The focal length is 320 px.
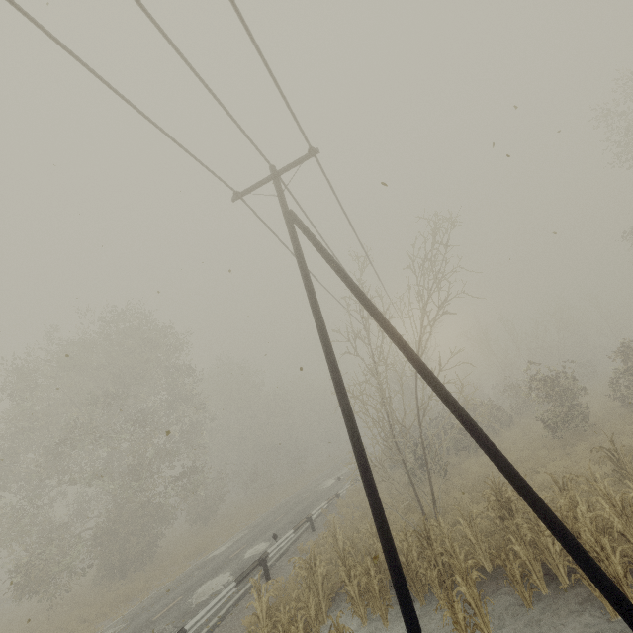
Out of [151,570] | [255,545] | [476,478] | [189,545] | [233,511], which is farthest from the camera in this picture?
[233,511]

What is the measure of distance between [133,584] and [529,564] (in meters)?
23.2

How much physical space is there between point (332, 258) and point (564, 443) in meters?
16.1

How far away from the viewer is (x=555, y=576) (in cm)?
768

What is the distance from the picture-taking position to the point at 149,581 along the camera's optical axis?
19.0 metres

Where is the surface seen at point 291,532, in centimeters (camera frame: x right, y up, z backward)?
(-127, -1089, -1595)

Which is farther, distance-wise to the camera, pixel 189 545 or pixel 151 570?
pixel 189 545

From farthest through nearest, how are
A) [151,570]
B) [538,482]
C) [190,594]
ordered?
1. [151,570]
2. [190,594]
3. [538,482]

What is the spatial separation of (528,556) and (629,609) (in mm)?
2732

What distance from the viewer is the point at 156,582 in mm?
18828

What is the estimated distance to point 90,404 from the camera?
1789cm

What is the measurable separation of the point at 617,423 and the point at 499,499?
12.3 m

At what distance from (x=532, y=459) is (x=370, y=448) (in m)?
33.3

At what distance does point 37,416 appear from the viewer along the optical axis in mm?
20109

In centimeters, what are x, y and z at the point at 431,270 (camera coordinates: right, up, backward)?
(564, 225, -1550)

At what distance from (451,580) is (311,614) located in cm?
388

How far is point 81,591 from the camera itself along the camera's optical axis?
2206cm

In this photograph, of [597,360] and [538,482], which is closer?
[538,482]

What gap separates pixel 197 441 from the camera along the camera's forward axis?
27.5 metres

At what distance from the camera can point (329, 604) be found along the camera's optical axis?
9867 mm

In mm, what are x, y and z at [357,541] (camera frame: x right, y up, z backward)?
(1517, -8315, -11695)

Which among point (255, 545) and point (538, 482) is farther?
point (255, 545)
